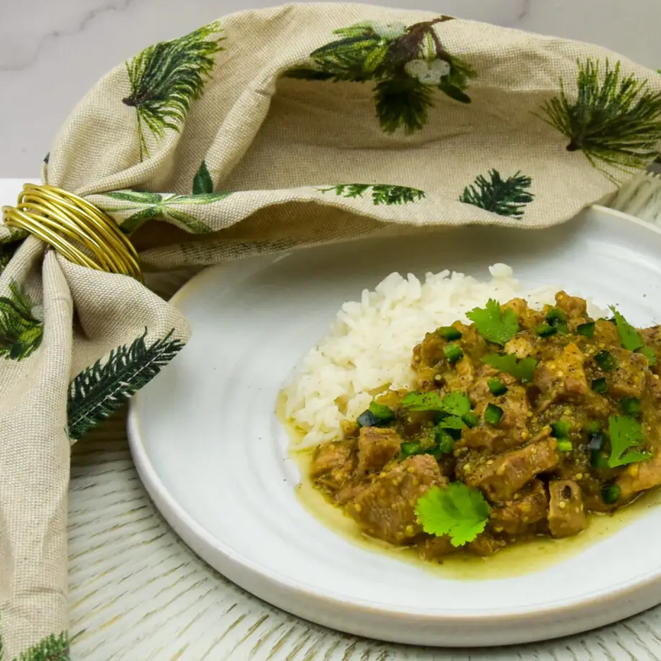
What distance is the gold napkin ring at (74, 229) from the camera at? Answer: 70.5 cm, roughly.
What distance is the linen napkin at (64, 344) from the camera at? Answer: 66.2 cm, roughly.
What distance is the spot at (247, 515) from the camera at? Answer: 66.4 cm, roughly.
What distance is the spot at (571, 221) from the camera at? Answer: 78.0 cm, roughly.
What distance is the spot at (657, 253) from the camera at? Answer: 76.6 cm, roughly.
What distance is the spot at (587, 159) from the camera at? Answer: 78.2 cm, roughly.
